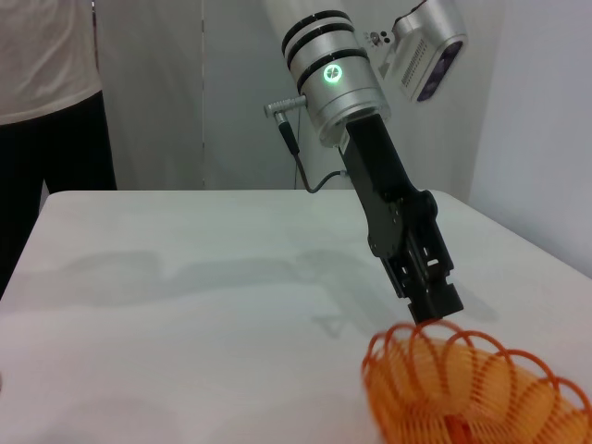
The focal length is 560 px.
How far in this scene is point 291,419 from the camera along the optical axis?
1.251 ft

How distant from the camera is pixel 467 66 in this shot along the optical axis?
911mm

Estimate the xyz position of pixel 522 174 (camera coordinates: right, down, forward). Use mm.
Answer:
(310, -69, 795)

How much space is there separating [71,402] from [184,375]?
0.077 metres

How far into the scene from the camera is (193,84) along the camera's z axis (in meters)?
1.751

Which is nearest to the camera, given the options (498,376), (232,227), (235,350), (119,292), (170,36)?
(498,376)

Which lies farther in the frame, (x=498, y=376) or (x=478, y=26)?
(x=478, y=26)

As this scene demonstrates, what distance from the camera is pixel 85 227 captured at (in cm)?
65.2

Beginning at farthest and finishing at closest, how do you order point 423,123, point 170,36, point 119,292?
point 170,36 > point 423,123 > point 119,292

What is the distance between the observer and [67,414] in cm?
36.4

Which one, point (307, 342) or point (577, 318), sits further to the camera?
point (577, 318)

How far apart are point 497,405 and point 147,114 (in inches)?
63.85

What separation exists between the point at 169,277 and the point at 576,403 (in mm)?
370

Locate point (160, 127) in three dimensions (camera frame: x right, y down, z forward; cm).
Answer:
(-45.5, -30.9, 180.2)

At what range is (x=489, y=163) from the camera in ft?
2.835

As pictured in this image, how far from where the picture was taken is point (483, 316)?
0.545m

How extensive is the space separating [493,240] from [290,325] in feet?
1.228

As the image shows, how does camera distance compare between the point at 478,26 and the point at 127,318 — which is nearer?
the point at 127,318

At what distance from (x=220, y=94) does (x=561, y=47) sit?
1.216 m

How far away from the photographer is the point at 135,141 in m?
1.815

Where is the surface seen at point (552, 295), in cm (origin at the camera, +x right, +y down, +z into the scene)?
(26.8, 7.7, 60.6)

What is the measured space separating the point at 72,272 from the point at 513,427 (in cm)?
41.2

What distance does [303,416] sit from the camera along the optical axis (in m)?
0.385
